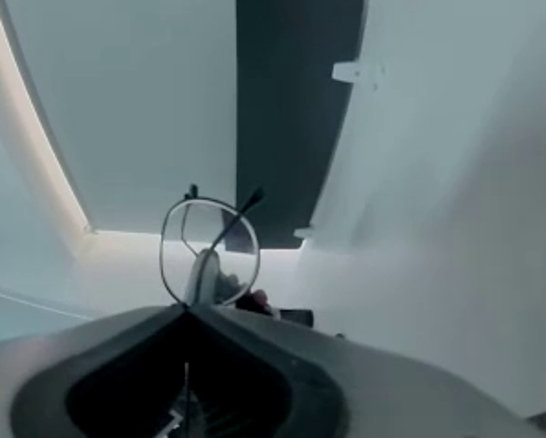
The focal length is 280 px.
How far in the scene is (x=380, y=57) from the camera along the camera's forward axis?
459 mm

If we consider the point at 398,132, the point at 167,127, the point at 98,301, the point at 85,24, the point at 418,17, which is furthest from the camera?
the point at 98,301

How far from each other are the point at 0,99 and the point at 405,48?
3.553 feet

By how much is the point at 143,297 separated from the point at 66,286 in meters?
0.392

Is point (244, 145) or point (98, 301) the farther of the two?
point (98, 301)

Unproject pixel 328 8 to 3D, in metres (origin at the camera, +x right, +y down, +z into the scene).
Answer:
(0.128, -0.380, 0.438)

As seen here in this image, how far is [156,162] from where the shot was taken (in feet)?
2.977

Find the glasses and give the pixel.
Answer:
(200, 248)

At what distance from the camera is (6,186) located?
2.442ft

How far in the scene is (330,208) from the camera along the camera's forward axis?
0.767 metres

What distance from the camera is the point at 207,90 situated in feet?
2.379

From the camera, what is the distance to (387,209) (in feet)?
1.595

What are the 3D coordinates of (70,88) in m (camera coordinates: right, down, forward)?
(-0.623, -0.402, 0.644)

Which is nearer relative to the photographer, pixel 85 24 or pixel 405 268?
pixel 405 268

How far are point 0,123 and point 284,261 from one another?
3.916 ft

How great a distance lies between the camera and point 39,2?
0.424m

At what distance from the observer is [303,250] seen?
40.83 inches

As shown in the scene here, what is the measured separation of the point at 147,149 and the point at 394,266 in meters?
0.806
